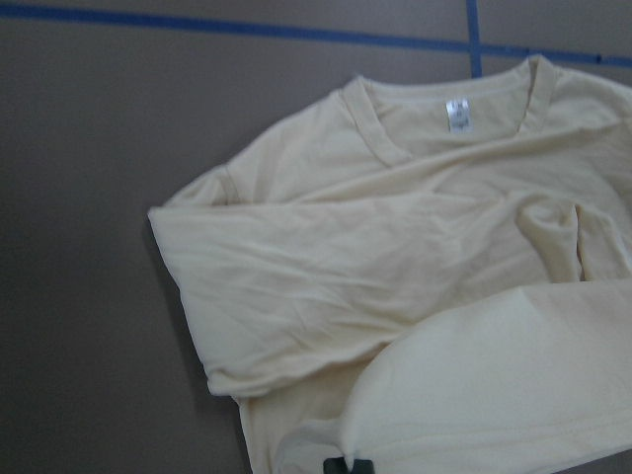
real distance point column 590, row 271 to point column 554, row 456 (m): 0.200
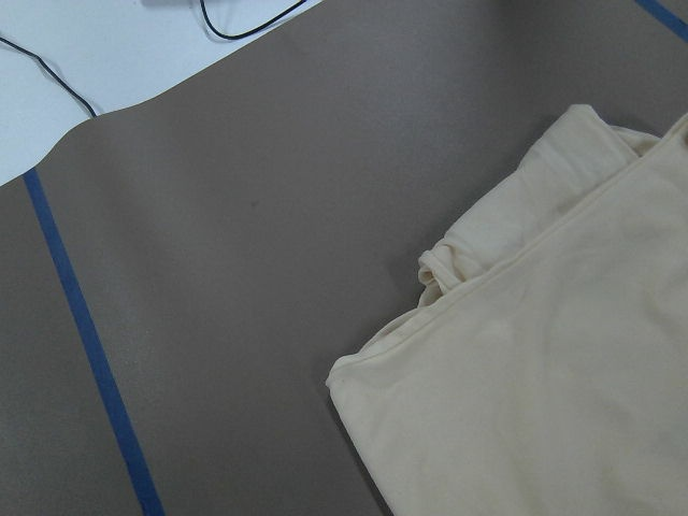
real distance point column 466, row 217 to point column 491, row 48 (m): 0.129
